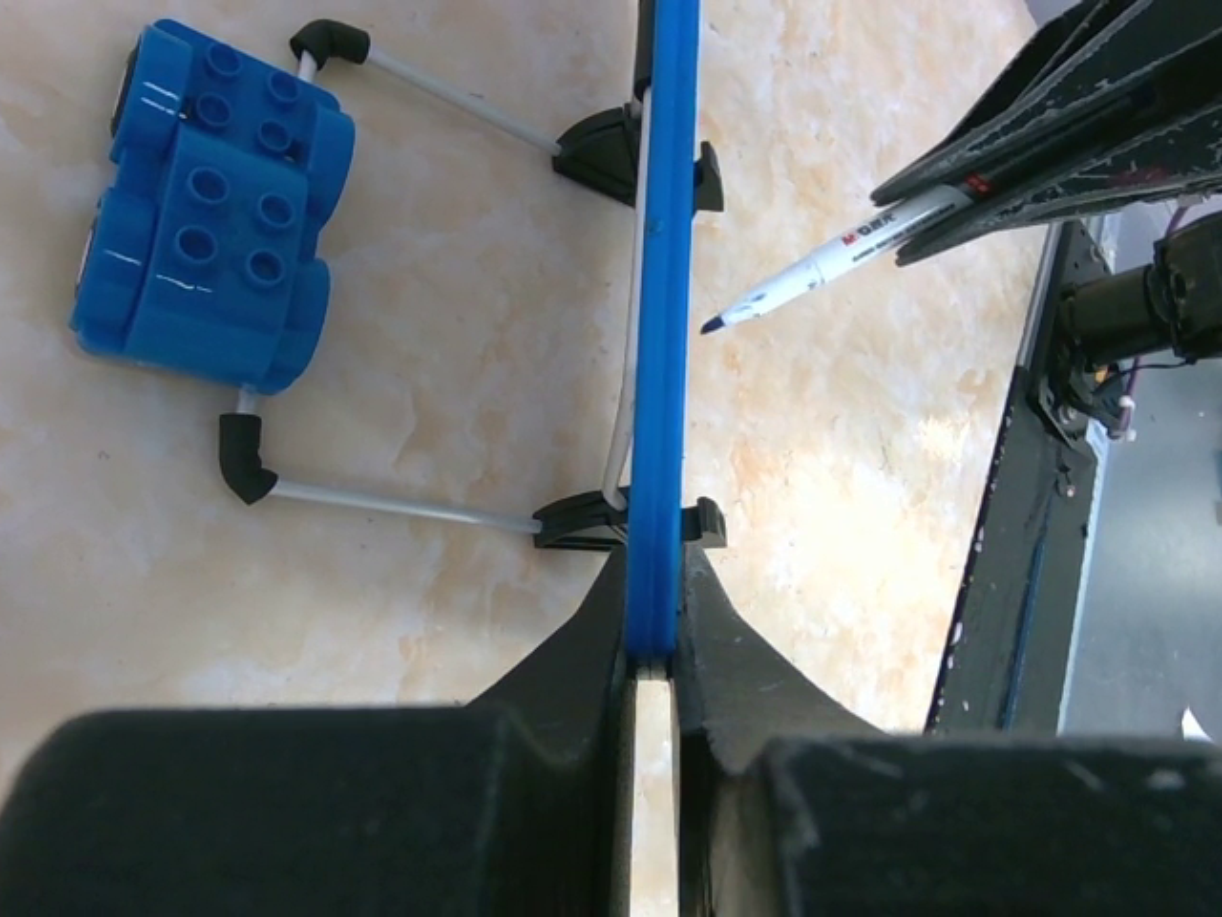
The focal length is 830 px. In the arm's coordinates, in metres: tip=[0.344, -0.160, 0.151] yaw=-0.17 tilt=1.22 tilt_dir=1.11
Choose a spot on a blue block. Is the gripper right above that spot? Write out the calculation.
Blue block: pixel (201, 285)
Going straight down, the gripper lands at: (386, 608)
Offset right in the picture ≈ -0.067 m
Offset up in the picture ≈ 0.074 m
Picture right, in the arm's axes = (cos(yaw), sin(yaw)) = (cos(-0.17), sin(-0.17)) = (0.986, -0.169)
Picture up, in the arm's axes = (-sin(yaw), cos(yaw)) = (0.169, 0.986)
Move = offset right × picture right + offset up × picture up = -0.067 × (0.986, -0.169) + 0.074 × (0.169, 0.986) = (-0.054, 0.084) m
Target = tip + move = (0.344, -0.160) + (-0.054, 0.084) = (0.290, -0.076) m
Length of the move = √((-0.054)² + 0.084²) = 0.100 m
Lined up (within 0.02 m)? 0.100 ≥ 0.02, so no
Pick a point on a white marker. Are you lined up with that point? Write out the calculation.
White marker: pixel (898, 220)
Going straight down, the gripper lands at: (386, 608)
Offset right in the picture ≈ 0.080 m
Offset up in the picture ≈ 0.098 m
Picture right, in the arm's axes = (cos(yaw), sin(yaw)) = (cos(-0.17), sin(-0.17)) = (0.986, -0.169)
Picture up, in the arm's axes = (-sin(yaw), cos(yaw)) = (0.169, 0.986)
Move = offset right × picture right + offset up × picture up = 0.080 × (0.986, -0.169) + 0.098 × (0.169, 0.986) = (0.095, 0.083) m
Target = tip + move = (0.344, -0.160) + (0.095, 0.083) = (0.439, -0.077) m
Length of the move = √(0.095² + 0.083²) = 0.126 m
Lined up (within 0.02 m)? 0.126 ≥ 0.02, so no
